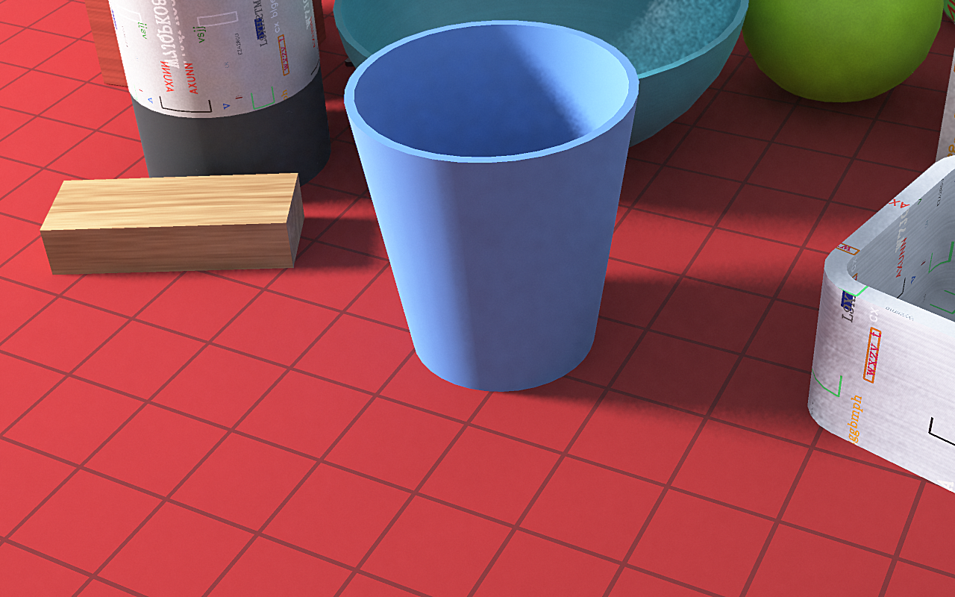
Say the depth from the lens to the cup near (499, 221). 39.8cm
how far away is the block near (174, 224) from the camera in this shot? 50.2cm
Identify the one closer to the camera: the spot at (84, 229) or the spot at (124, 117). the spot at (84, 229)
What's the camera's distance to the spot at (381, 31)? 59.0cm
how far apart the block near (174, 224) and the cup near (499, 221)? 15.6cm
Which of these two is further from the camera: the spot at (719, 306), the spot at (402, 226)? the spot at (719, 306)
